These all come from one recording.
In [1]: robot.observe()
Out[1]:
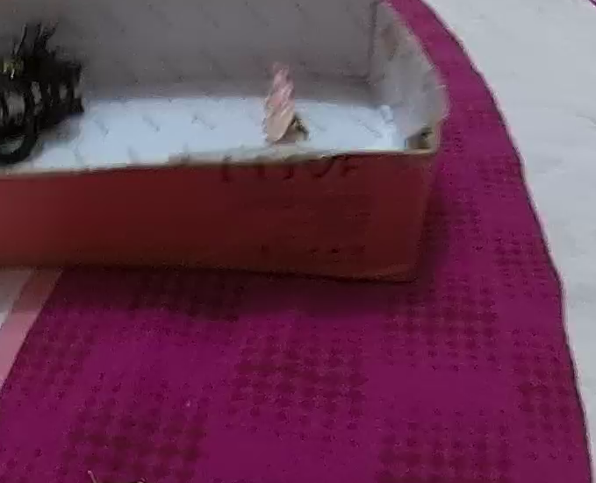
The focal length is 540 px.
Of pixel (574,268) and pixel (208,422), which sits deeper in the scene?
pixel (574,268)
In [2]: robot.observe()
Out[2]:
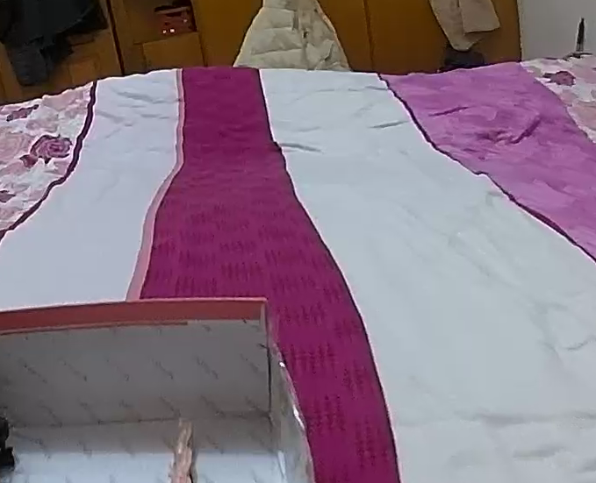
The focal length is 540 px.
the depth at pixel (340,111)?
about 1.102 m
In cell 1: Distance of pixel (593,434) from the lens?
about 0.134 m
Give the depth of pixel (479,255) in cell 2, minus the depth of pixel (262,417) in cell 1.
0.372 m
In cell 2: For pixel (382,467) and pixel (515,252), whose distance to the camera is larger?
pixel (515,252)
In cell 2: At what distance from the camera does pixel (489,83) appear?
about 1.205 m
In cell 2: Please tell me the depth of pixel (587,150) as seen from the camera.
about 0.975 m
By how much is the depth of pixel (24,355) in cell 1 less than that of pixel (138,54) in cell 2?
2.712 m
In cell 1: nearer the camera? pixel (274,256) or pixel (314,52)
pixel (274,256)
